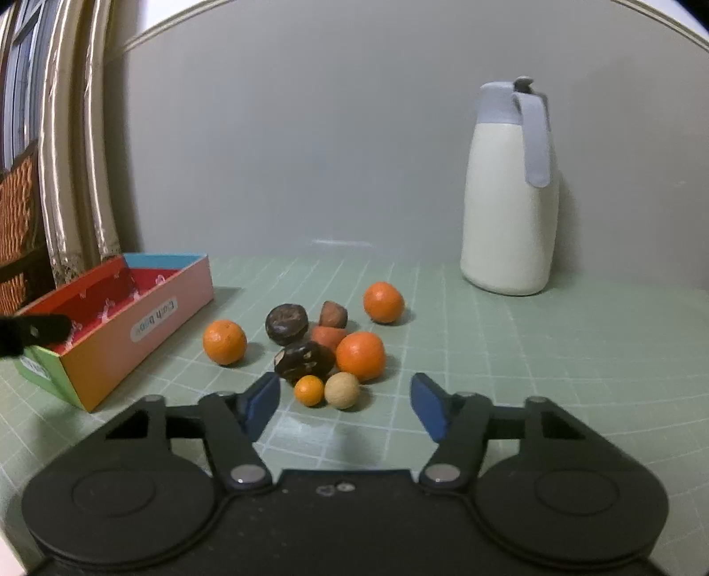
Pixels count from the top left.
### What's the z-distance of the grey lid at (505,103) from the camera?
11.5 in

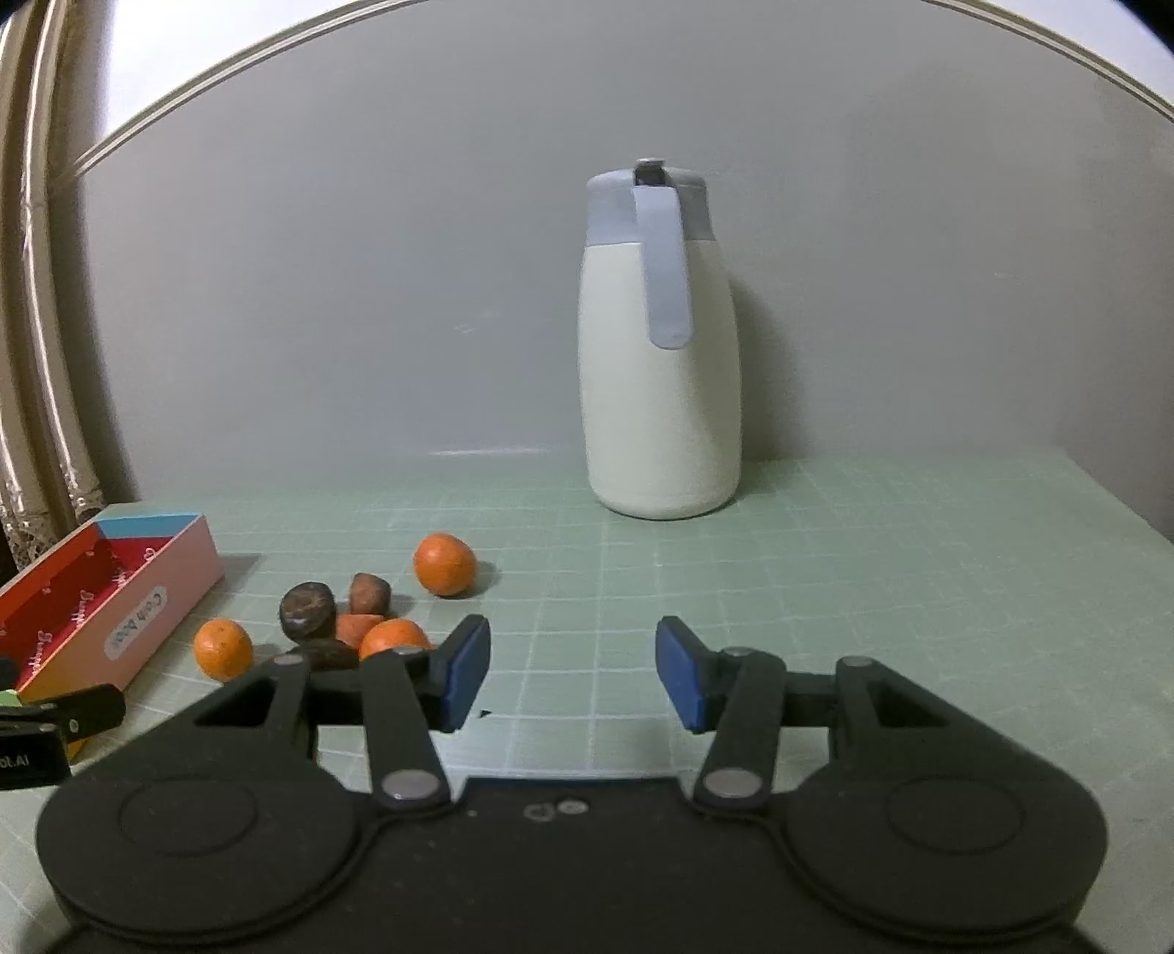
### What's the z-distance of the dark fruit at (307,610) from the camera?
12.0 in

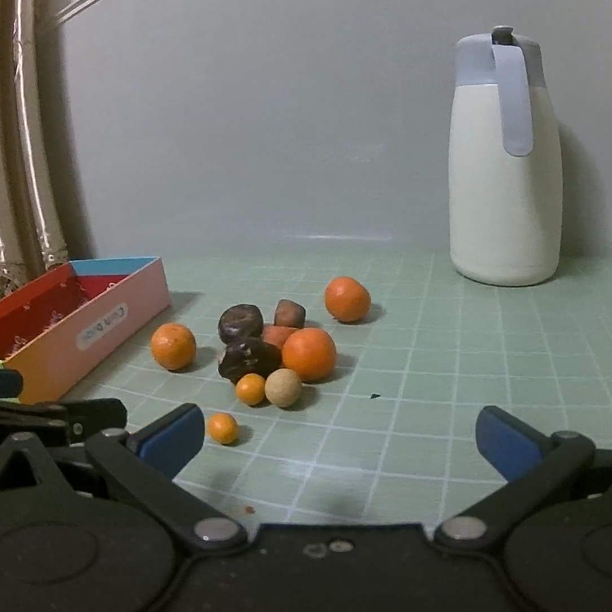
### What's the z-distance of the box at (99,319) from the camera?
13.4 in

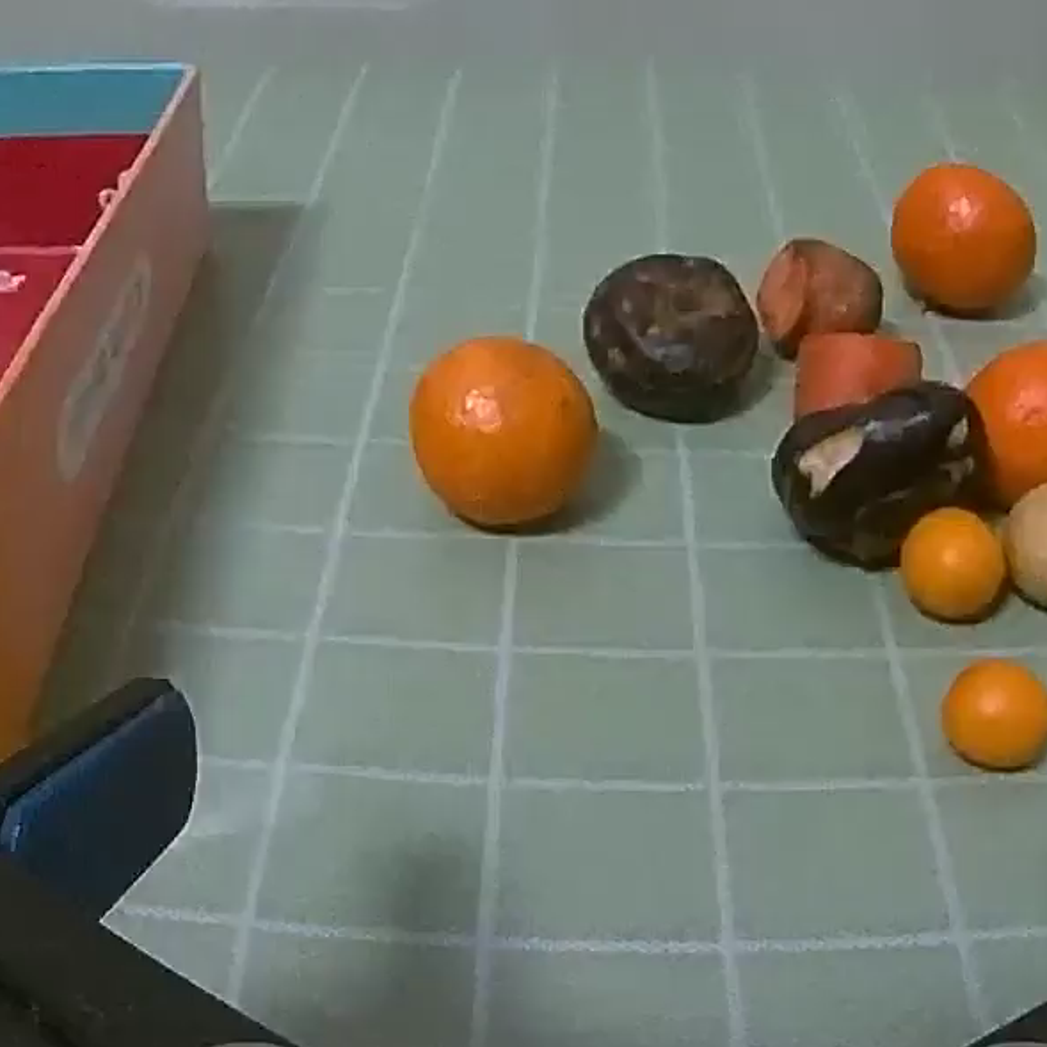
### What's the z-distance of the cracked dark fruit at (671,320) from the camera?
12.1 in

